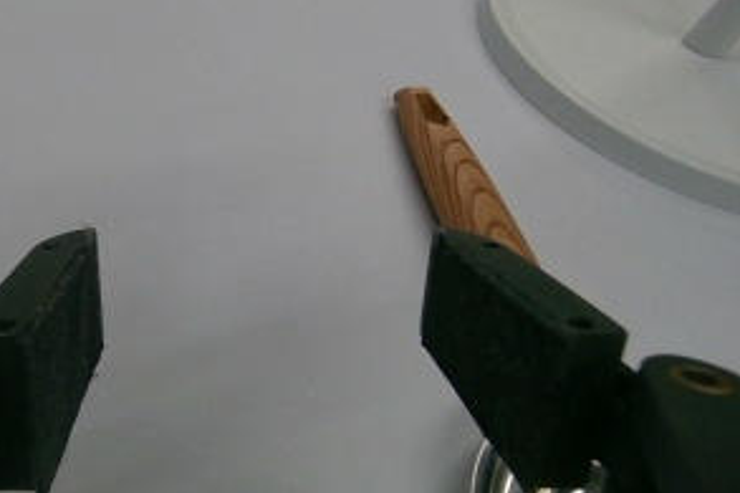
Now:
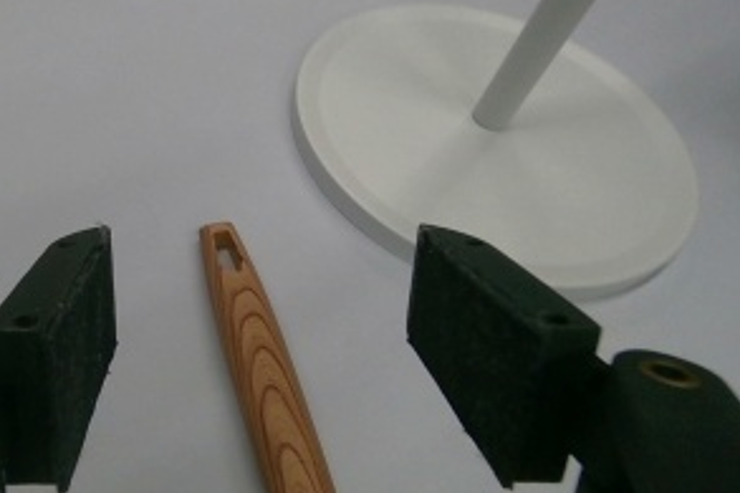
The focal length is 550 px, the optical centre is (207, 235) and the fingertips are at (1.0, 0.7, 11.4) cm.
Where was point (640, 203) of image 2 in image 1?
out of view
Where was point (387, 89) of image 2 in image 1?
[585, 10]
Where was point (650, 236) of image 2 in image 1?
out of view
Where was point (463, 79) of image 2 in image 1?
[669, 11]
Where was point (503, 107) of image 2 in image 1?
[719, 38]
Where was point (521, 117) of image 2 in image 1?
out of view
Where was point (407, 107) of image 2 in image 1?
[610, 27]
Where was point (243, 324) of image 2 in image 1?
[458, 169]
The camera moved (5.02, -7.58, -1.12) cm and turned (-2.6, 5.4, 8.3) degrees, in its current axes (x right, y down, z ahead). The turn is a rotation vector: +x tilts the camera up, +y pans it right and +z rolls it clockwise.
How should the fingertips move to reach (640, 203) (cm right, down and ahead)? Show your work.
Same point in image 1: out of view, so can't triangulate
Depth: about 27.2 cm
Right of the camera: about 21.7 cm
Down from the camera: about -1.6 cm
Offset = (right, down, depth) - fingertips = (21.7, -1.6, 27.2) - (1.0, 0.7, 11.4) = (20.7, -2.3, 15.8) cm
Is that point where the fingertips would close? no
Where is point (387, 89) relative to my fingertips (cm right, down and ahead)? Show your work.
Same point in image 1: (585, 10)
Lens distortion: small
Corrected for the turn = (585, 10) rotated by (2.6, -5.4, -8.3) degrees = (484, -54)
Shift in y = -54 - 89 = -143 px
Pixels from centre = -54 - 235 = -289 px
Depth = (focal length * move down - pixels from centre * move ahead) / shift = (550 * (-7.58) - (-289) * (-1.12)) / (-143) = (-4169 - 323.68) / (-143) = -4492.68 / (-143) = 31.4 cm
Right of the camera = (x - centre x) * depth / focal length = (387 - 207) * 31.4 / 550 = 10.3 cm
Down from the camera = (y - centre y) * depth / focal length = (89 - 235) * 31.4 / 550 = -8.3 cm
Offset = (right, down, depth) - fingertips = (10.3, -8.3, 31.4) - (1.0, 0.7, 11.4) = (9.3, -9.0, 20.0) cm
Is that point where the fingertips would close? no
